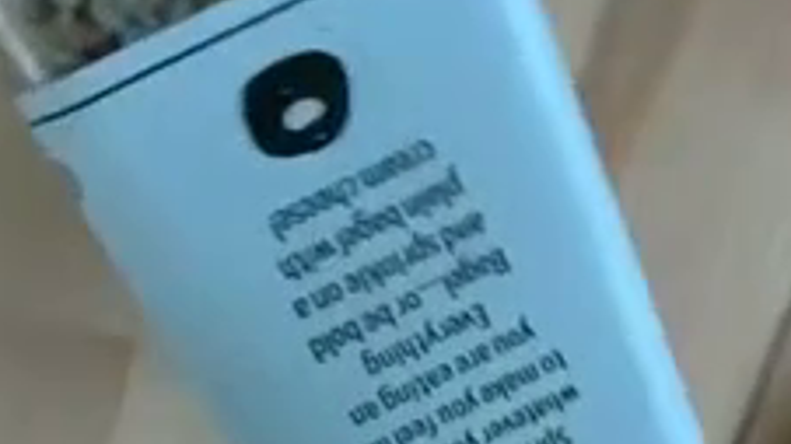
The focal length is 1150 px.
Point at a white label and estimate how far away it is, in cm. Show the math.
Position in the image: (327, 148)
Edges: (198, 387), (607, 189)
Span in the image = √((607 − 198)² + (387 − 189)²) = 454 px
Real span ≈ 4.1 cm
Distance = focal length × real span / span in the image = 1150 × 4.1 / 454 = 10.4 cm
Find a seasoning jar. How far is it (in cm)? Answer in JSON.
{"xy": [264, 19], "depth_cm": 9.0}
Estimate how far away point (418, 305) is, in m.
0.102
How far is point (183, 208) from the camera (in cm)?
9.5
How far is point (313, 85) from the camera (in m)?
0.093
